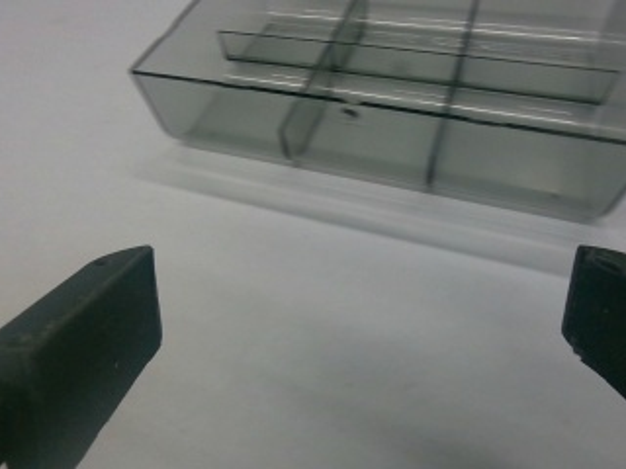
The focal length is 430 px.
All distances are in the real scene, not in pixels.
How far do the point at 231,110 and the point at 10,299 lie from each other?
115 millimetres

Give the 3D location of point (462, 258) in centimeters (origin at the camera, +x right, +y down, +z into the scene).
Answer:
(5.4, 0.9, 15.4)

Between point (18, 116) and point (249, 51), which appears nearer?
point (249, 51)

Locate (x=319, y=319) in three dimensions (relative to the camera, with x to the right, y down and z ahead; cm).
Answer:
(0.2, 2.9, 14.7)

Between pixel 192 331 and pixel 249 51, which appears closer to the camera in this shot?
pixel 192 331

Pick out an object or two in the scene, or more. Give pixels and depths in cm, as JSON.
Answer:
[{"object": "box", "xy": [415, 96], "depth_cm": 20.0}]

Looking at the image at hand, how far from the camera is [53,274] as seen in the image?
17.3 cm

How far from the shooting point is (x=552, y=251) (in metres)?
0.151

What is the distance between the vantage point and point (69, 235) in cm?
18.4

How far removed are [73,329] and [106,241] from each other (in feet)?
0.415

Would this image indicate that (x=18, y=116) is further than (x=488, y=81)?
Yes

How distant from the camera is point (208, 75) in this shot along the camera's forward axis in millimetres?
211

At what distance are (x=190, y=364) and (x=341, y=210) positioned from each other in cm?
8.1

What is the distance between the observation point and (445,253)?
0.156 meters

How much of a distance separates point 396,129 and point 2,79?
26.1cm

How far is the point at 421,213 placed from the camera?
0.167 meters

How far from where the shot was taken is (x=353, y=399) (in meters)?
0.131

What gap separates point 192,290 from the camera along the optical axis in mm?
161
